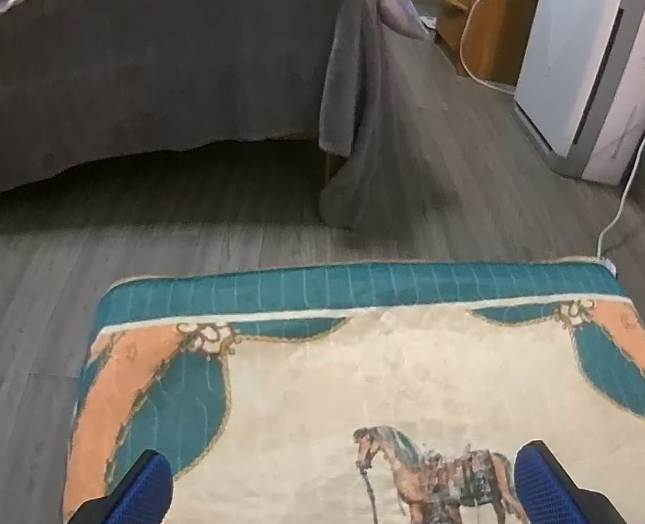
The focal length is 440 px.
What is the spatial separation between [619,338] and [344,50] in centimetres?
52.4

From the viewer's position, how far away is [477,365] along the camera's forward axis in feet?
1.04

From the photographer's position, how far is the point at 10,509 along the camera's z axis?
15.74 inches

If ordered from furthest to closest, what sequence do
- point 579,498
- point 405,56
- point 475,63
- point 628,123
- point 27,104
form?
point 405,56
point 475,63
point 628,123
point 27,104
point 579,498

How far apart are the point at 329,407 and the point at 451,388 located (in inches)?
3.66

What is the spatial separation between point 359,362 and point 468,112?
3.657ft

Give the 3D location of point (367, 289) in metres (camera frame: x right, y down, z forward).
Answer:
(0.037, 0.023, 0.358)

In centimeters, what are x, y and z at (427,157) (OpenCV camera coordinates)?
(24.2, -25.0, 98.7)

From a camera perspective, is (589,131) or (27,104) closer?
(27,104)

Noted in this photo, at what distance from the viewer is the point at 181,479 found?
0.25 meters

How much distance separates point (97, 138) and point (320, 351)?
0.65m

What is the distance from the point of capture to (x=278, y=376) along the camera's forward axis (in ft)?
1.01

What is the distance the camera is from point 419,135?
41.95 inches

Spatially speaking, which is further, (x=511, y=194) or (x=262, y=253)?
(x=511, y=194)

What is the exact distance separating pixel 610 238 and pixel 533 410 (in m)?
0.74

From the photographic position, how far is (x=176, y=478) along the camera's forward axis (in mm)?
251

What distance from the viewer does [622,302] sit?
0.36 metres

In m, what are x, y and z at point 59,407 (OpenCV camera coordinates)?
(-0.382, 0.192, 0.516)

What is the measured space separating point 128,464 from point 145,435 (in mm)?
25

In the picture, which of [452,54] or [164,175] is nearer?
[164,175]

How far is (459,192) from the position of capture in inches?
35.11

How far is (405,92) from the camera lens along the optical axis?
1274 mm

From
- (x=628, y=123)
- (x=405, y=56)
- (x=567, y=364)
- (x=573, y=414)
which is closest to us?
(x=573, y=414)
